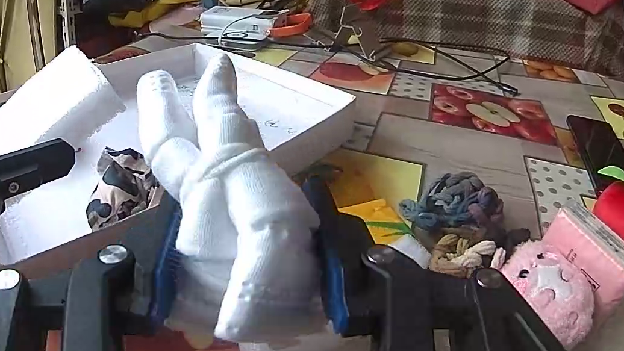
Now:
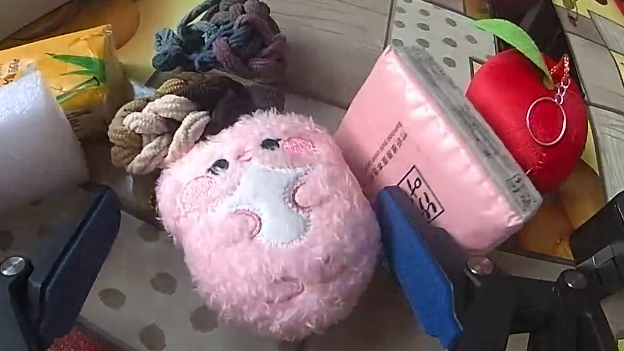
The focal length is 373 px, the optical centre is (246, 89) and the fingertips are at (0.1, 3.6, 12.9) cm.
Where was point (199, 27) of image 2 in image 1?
[435, 197]
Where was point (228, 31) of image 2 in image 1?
[474, 199]
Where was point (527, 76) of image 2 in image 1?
out of view
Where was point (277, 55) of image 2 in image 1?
[500, 211]
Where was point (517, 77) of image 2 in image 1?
[623, 197]
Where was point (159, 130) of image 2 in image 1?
[481, 262]
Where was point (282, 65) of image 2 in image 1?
[502, 216]
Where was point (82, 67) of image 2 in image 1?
[396, 229]
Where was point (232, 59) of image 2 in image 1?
[482, 216]
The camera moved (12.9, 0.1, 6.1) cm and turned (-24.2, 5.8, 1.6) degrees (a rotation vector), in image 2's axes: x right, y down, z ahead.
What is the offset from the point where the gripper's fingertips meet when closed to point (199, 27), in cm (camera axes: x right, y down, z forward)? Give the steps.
Match in image 1: (435, 197)
Lens distortion: too large to triangulate
Depth by eye ≈ 17.9 cm
Right of the camera = (x − centre x) × depth ÷ focal length = (199 − 246) × 17.9 ÷ 373 = -2.3 cm
Down from the camera = (y − centre y) × depth ÷ focal length = (27 − 89) × 17.9 ÷ 373 = -3.0 cm
From the fingertips = (right, down, depth) − fingertips = (-2.3, -3.0, 17.9) − (0.1, 3.6, 12.9) = (-2.4, -6.6, 5.0) cm
If I closed now, would that point be between the fingertips? no
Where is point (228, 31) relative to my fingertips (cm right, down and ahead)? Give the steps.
Match in image 1: (474, 199)
Lens distortion: too large to triangulate
Depth by eye ≈ 15.7 cm
Right of the camera = (x − centre x) × depth ÷ focal length = (228 − 246) × 15.7 ÷ 373 = -0.8 cm
Down from the camera = (y − centre y) × depth ÷ focal length = (31 − 89) × 15.7 ÷ 373 = -2.4 cm
From the fingertips = (right, down, depth) − fingertips = (-0.8, -2.4, 15.7) − (0.1, 3.6, 12.9) = (-0.9, -6.0, 2.8) cm
If I closed now, would that point be between the fingertips? no
